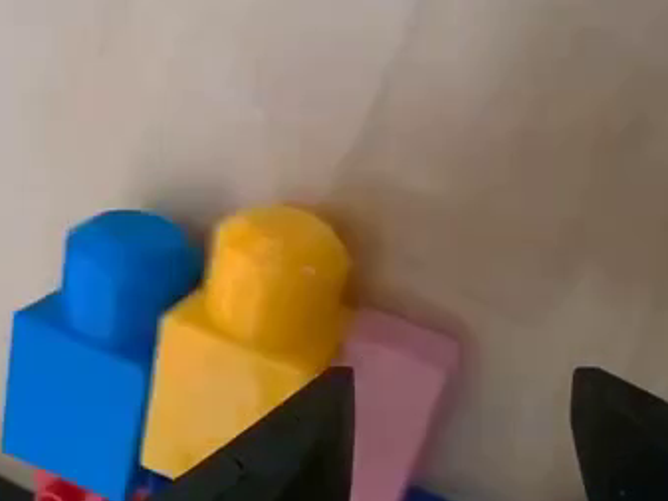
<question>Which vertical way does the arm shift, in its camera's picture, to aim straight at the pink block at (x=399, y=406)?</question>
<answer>down</answer>
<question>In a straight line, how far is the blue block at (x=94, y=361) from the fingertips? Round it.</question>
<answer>7 cm</answer>
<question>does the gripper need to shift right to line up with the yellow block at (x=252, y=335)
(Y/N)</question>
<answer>N</answer>
